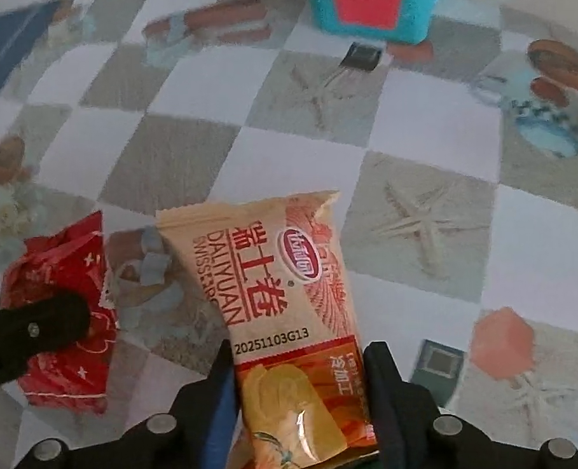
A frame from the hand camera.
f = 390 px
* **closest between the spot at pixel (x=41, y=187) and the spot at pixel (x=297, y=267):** The spot at pixel (x=297, y=267).
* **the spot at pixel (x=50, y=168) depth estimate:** 22 cm.
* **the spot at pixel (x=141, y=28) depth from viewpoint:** 26 cm.
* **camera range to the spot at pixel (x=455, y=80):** 20 cm.
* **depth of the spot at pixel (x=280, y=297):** 11 cm.
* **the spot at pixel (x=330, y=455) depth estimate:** 10 cm.
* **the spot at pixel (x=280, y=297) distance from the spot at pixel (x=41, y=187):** 19 cm.
